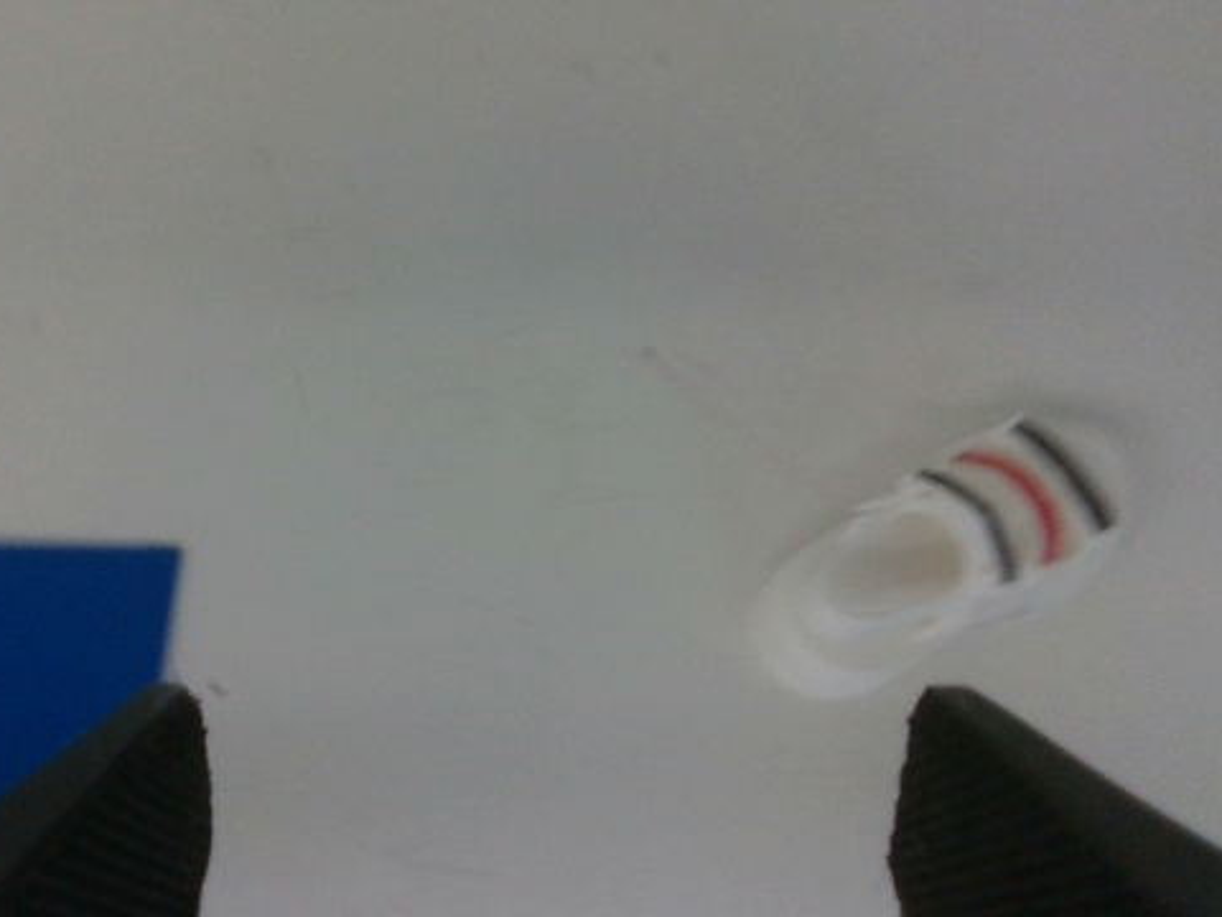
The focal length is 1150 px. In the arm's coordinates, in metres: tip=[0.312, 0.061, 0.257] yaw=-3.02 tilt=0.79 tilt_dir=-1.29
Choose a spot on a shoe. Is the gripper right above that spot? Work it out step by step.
Shoe: at (945, 554)
Going straight down, the gripper lands at: (650, 910)
Gap right in the picture ≈ 0.092 m
Gap up in the picture ≈ 0.097 m
Picture right, in the arm's axes = (cos(yaw), sin(yaw)) = (cos(-3.02), sin(-3.02)) = (-0.993, -0.121)
Picture up, in the arm's axes = (-sin(yaw), cos(yaw)) = (0.121, -0.993)
Move = gap right × picture right + gap up × picture up = 0.092 × (-0.993, -0.121) + 0.097 × (0.121, -0.993) = (-0.080, -0.107) m
Goal = tip + move = (0.312, 0.061) + (-0.080, -0.107) = (0.232, -0.046) m
Length of the move = √((-0.080)² + (-0.107)²) = 0.134 m
Lined up (within 0.02 m)? 0.134 ≥ 0.02, so no
